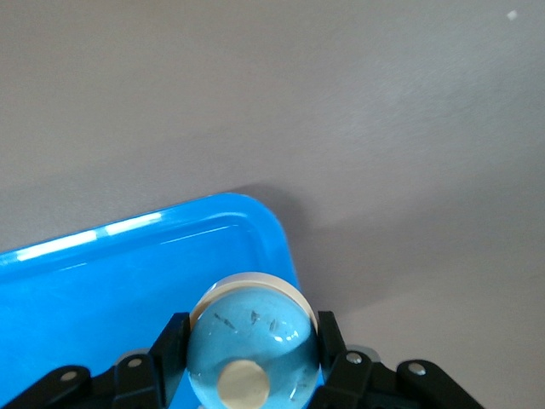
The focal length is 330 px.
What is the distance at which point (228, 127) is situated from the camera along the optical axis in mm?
232

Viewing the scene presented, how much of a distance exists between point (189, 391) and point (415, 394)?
20.8 cm

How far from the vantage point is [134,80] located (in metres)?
0.233

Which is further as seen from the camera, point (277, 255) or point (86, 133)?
point (86, 133)

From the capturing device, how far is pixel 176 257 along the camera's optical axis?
24.1 centimetres

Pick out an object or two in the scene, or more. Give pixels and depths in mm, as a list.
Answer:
- tray (128, 281): 245 mm
- table (341, 102): 226 mm
- blue bell (252, 346): 129 mm

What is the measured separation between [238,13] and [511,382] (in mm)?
327

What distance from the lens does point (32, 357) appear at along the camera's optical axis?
0.252 m

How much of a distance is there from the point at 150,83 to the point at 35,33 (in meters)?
0.090

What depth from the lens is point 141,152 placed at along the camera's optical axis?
23.8cm

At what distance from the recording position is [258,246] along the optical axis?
0.235 meters

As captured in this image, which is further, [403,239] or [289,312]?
[403,239]

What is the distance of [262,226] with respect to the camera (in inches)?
8.08

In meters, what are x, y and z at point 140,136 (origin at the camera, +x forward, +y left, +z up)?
(0.236, 0.096, 0.050)

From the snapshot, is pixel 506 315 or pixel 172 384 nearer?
pixel 172 384

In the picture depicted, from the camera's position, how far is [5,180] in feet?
0.806

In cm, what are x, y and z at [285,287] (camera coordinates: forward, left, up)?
(15.6, -0.5, -3.9)

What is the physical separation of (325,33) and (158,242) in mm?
187
